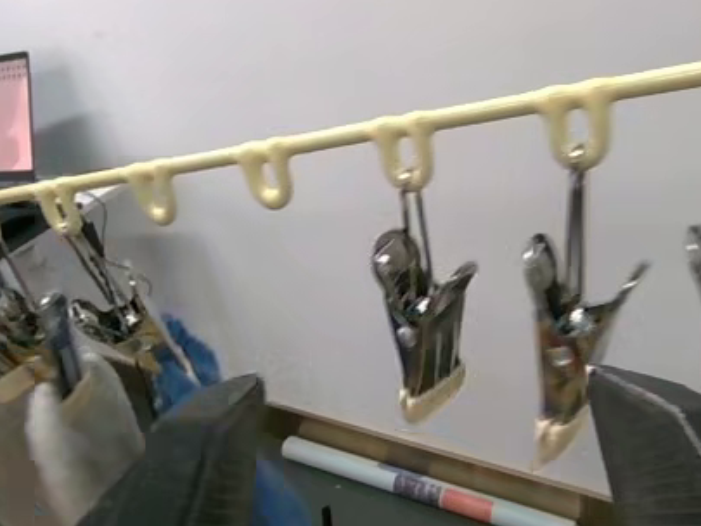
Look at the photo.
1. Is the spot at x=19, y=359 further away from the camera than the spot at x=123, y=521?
Yep.
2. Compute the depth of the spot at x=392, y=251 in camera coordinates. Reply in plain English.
It's 0.184 metres away.
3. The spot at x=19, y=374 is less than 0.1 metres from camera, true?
Nope.
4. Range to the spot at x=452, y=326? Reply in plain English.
About 0.196 metres from the camera.
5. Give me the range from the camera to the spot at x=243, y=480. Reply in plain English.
Maybe 0.083 metres.
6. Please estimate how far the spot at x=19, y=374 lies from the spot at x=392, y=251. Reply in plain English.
~0.140 metres
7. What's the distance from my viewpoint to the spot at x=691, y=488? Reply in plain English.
I'd estimate 0.070 metres.
